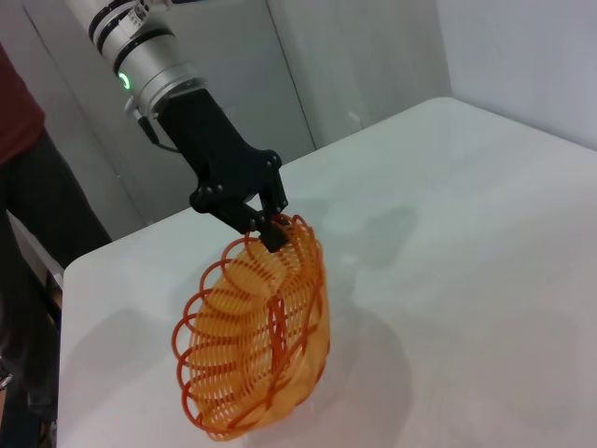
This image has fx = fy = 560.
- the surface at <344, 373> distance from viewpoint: 18 inches
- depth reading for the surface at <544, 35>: 25 inches
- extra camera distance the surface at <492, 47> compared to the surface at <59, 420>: 8 inches
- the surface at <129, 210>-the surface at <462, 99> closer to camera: the surface at <462, 99>
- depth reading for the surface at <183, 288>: 25 inches
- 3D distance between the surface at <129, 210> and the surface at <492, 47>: 67 inches
